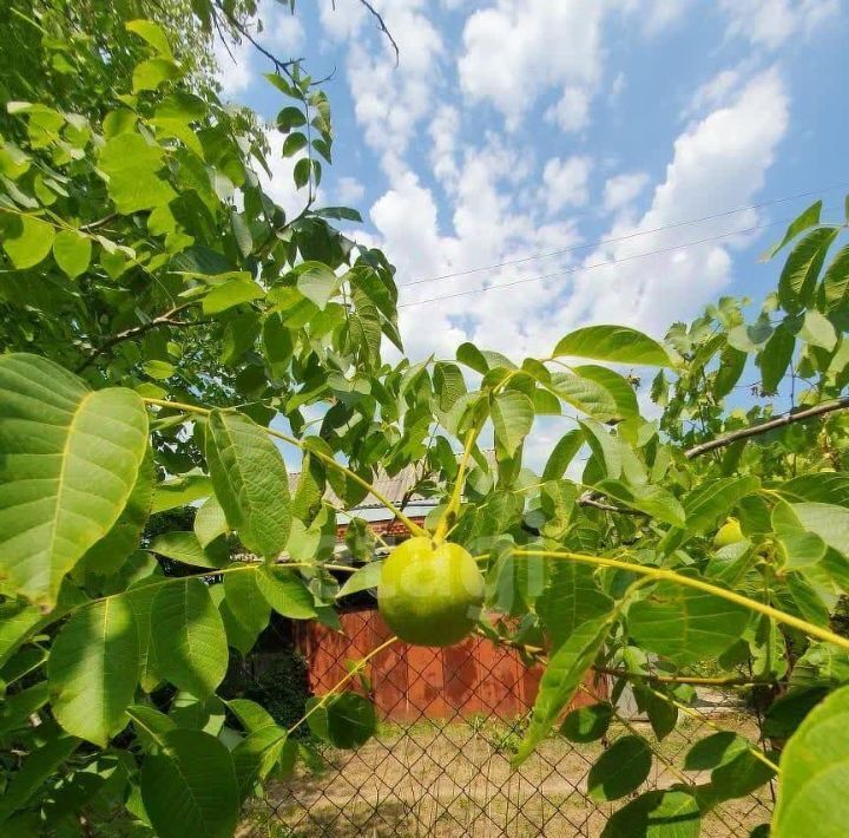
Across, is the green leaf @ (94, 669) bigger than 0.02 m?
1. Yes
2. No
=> 1.
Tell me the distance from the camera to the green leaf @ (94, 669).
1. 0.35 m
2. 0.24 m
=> 1.
